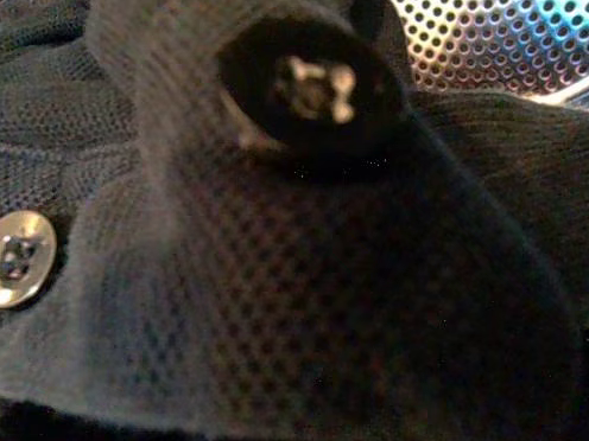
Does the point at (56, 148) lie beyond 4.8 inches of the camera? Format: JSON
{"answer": false}
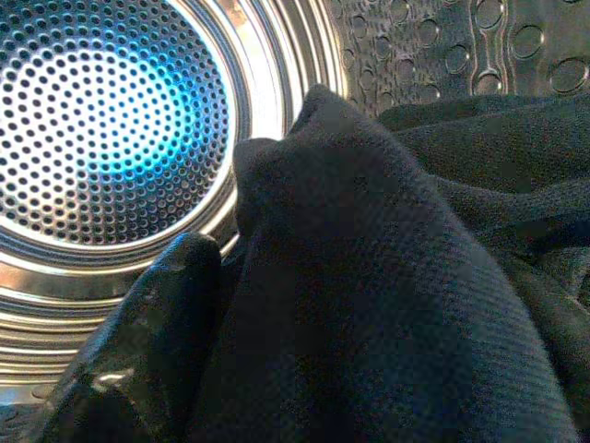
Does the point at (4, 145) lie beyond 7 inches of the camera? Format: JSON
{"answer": true}
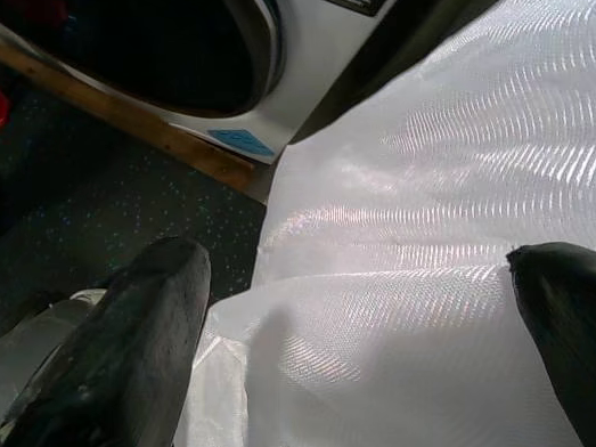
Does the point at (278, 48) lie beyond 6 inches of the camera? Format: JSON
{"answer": true}
